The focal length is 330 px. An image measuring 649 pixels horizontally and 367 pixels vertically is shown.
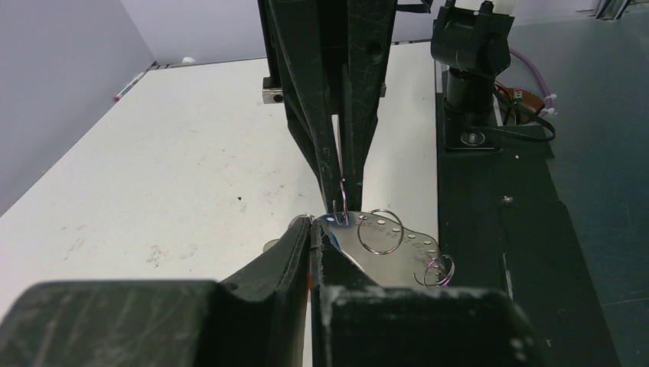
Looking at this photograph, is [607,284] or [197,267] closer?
[607,284]

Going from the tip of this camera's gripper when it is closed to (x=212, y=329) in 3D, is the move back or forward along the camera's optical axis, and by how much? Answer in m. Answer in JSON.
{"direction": "back", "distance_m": 0.113}

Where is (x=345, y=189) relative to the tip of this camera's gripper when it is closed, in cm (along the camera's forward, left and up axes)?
(2.0, -1.7, 1.6)

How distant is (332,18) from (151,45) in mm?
912

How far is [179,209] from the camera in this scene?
47.9 cm

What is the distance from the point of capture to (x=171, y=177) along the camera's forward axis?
0.54 m

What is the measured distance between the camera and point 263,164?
50.6cm

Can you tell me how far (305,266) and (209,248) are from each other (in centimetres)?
33.5

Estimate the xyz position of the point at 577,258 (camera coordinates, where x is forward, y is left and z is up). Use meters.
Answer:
(0.316, -0.246, -0.068)

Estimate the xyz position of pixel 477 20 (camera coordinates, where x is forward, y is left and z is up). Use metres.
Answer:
(0.371, -0.175, 0.190)

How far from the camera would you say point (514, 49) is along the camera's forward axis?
577 mm

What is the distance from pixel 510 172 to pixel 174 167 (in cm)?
50.0

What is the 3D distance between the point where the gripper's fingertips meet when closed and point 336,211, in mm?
24

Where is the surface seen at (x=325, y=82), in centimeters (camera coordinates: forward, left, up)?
(16.2, -0.1, 5.1)

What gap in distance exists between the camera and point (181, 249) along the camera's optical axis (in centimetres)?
42.7

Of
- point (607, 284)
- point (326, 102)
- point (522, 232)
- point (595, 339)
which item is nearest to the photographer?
point (326, 102)

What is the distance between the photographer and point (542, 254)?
325 millimetres

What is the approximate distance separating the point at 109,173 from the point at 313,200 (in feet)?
1.28

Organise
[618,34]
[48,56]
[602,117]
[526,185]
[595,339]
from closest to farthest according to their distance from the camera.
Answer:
[595,339], [526,185], [602,117], [618,34], [48,56]

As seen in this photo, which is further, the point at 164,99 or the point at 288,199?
the point at 164,99

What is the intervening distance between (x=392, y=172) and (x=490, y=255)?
0.525 feet

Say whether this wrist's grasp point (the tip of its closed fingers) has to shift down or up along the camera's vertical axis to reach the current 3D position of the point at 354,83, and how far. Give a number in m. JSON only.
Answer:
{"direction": "up", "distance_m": 0.067}

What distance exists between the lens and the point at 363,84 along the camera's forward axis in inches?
6.26

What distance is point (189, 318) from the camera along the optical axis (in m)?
0.03

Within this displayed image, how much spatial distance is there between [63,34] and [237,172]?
529 millimetres

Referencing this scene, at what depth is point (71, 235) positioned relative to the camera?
49.0 cm
